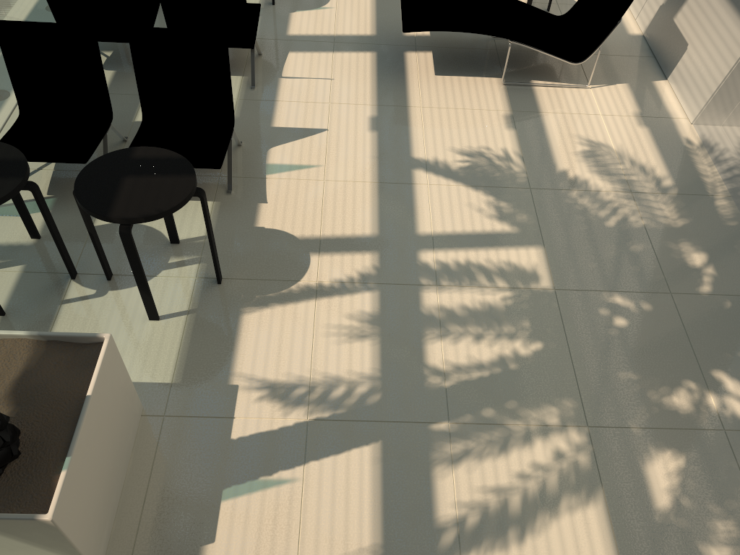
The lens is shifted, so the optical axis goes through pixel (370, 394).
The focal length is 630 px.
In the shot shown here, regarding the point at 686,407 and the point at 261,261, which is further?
the point at 261,261

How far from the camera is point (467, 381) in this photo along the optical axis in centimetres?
386

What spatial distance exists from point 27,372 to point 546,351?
2950 millimetres

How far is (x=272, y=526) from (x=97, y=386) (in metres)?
1.09

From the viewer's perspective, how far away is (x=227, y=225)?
182 inches

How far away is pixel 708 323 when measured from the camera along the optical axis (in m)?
4.24

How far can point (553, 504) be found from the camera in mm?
3393

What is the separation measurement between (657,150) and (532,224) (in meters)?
1.63

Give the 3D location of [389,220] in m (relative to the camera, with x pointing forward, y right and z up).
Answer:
(4.73, 0.15, 1.31)

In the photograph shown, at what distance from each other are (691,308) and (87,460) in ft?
12.7

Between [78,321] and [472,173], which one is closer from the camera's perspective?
[78,321]

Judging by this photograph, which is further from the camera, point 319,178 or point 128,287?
point 319,178

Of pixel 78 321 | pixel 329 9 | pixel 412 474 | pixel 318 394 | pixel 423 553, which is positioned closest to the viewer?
pixel 423 553

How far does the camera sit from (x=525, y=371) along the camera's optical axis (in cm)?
393

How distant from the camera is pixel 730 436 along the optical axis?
3709mm

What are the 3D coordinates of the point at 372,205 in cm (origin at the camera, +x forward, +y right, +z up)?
(481, 2, 145)

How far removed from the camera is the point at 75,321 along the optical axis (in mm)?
3999

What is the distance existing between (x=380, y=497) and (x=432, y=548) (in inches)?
15.1

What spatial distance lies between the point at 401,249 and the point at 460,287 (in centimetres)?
54

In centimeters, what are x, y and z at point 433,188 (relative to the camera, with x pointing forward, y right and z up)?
(497, 50, 162)

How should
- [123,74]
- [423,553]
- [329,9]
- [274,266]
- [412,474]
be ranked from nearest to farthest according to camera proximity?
1. [423,553]
2. [412,474]
3. [274,266]
4. [123,74]
5. [329,9]

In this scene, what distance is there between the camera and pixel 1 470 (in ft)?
8.73

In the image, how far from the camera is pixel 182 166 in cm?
373
